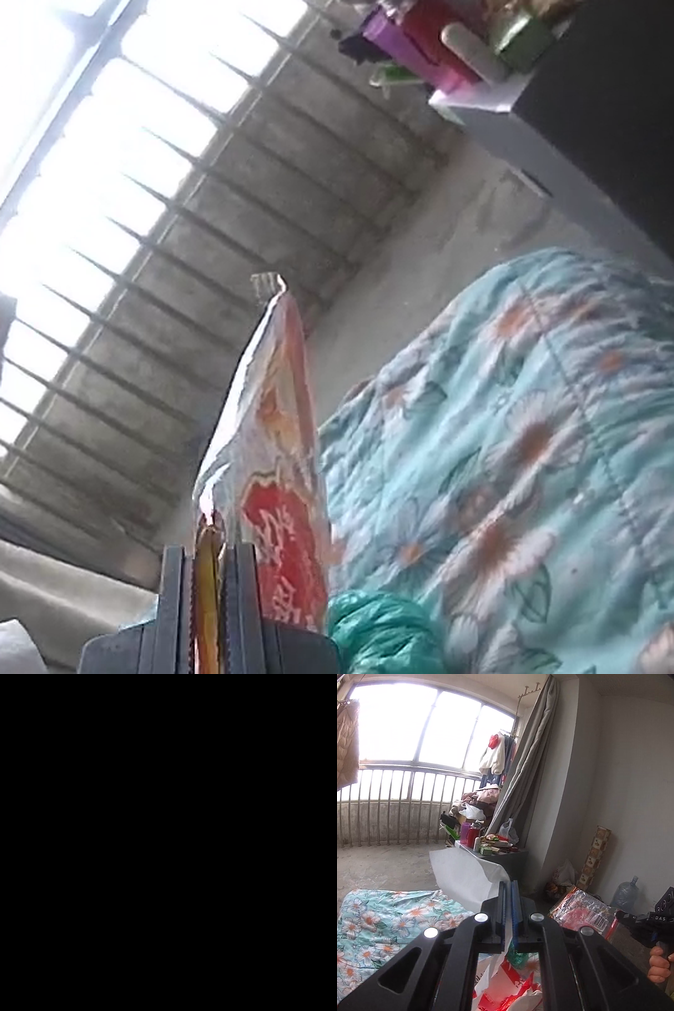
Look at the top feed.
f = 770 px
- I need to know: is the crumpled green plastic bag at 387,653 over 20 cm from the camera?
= Yes
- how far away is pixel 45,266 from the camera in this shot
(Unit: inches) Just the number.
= 88.4
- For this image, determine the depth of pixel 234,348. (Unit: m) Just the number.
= 2.421
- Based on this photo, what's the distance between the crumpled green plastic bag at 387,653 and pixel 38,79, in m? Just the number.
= 2.250
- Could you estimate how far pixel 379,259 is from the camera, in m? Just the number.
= 2.243
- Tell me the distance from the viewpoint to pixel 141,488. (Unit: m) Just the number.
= 2.569
